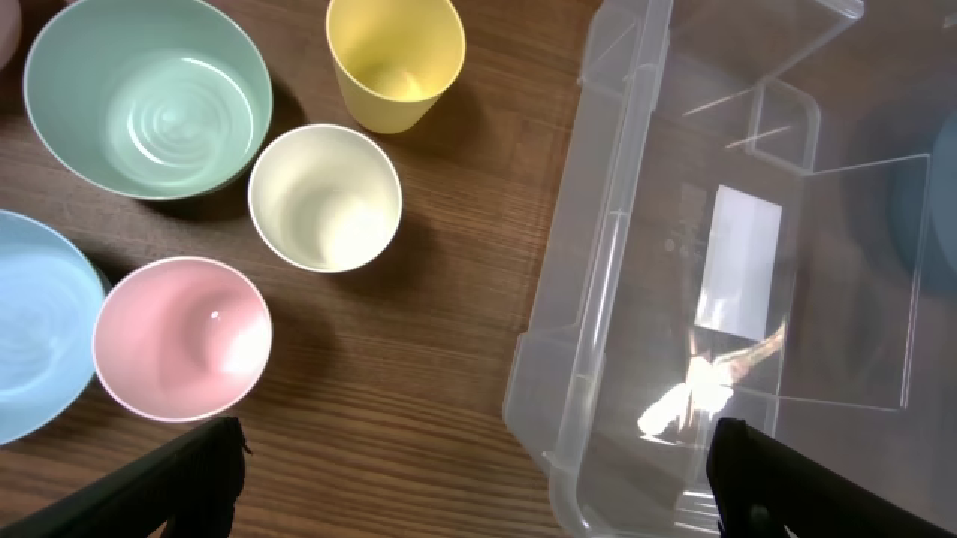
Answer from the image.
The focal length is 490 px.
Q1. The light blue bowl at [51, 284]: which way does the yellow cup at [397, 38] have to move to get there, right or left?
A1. left

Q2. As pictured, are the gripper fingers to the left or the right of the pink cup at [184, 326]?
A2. right

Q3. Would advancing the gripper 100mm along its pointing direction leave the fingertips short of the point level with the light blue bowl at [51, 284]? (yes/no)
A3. yes

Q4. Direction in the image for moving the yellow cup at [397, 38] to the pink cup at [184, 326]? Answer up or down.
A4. down

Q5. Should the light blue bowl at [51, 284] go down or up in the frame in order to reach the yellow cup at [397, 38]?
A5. up

